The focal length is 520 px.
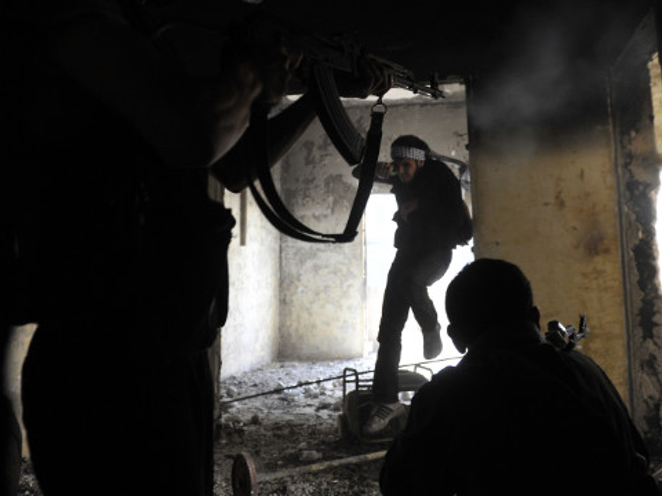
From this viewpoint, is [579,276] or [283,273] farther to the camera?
[283,273]

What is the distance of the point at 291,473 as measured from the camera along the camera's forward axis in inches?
103

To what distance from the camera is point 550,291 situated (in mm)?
3059

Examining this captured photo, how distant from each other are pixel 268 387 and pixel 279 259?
2966 millimetres

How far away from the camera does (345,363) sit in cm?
770

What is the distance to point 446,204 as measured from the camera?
346 cm

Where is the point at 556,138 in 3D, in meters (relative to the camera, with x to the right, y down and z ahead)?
(1.37, -0.67, 3.13)

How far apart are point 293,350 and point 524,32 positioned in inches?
241

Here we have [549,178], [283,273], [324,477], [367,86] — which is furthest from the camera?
[283,273]

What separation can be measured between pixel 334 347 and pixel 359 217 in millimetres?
6676

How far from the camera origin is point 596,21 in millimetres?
2766

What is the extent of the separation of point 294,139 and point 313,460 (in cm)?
211

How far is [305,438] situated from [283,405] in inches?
44.2

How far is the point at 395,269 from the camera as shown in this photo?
3.52 metres

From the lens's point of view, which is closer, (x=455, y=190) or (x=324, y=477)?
(x=324, y=477)

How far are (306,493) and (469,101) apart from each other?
2.49m

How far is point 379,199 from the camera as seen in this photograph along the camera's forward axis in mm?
9071

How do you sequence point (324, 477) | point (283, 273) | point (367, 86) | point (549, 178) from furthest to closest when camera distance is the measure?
point (283, 273), point (549, 178), point (324, 477), point (367, 86)

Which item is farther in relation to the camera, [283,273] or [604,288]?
[283,273]

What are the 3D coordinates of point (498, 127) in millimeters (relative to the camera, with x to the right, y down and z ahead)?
(1048, -754, 3230)

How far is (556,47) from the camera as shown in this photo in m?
3.07

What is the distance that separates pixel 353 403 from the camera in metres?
3.26

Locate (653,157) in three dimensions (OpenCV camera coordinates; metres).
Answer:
(1.94, -0.54, 3.08)
